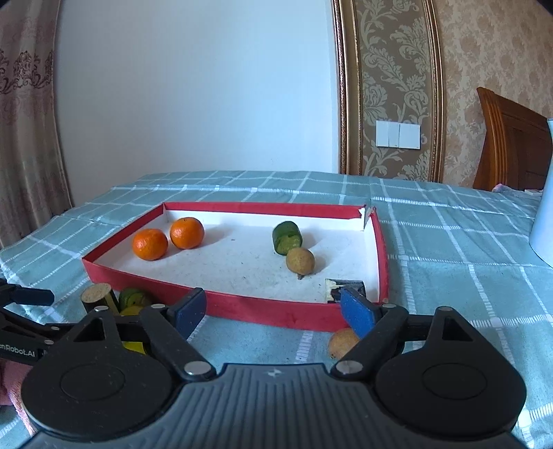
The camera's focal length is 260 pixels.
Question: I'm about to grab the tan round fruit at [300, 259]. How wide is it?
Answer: Probably around 0.030 m.

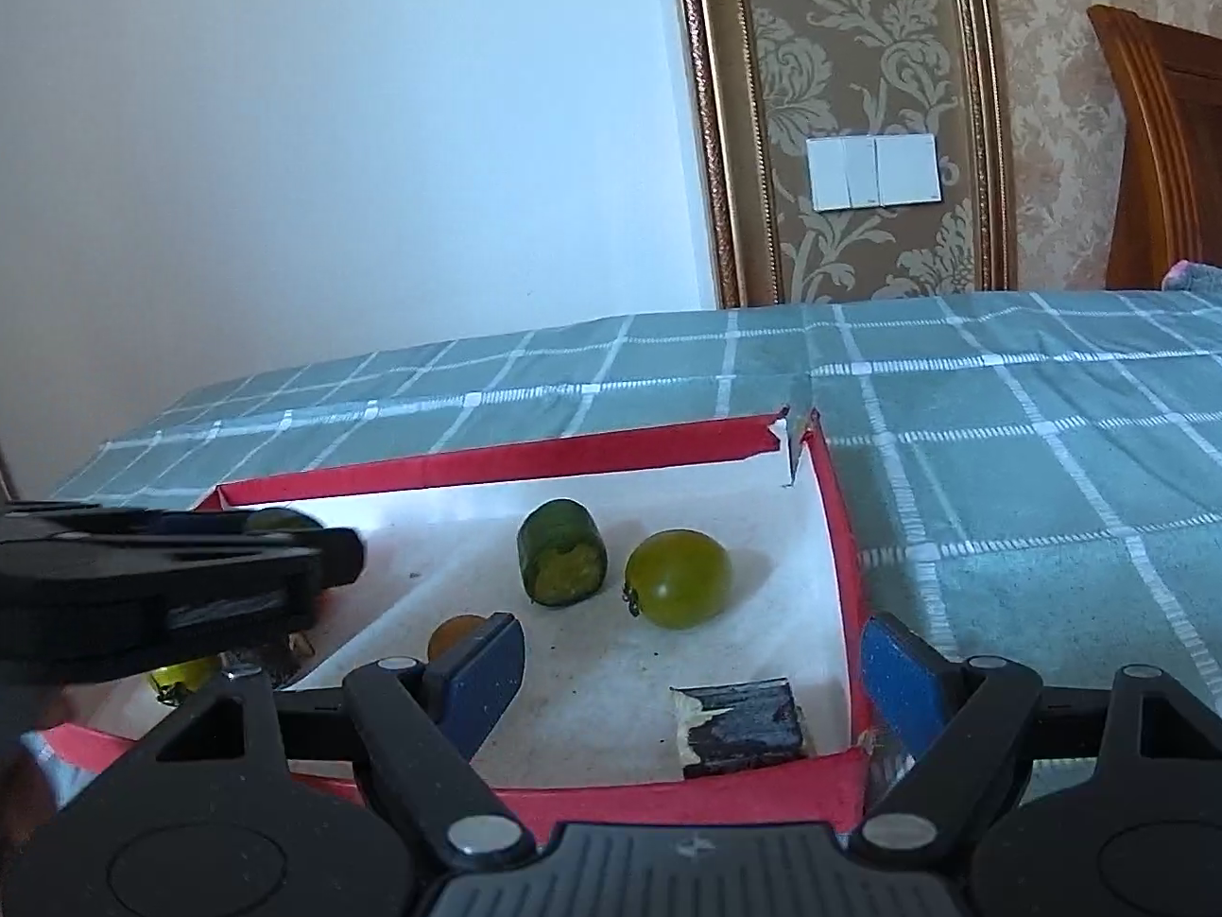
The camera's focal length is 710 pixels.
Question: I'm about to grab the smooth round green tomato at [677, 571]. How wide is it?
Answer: Probably around 0.036 m.

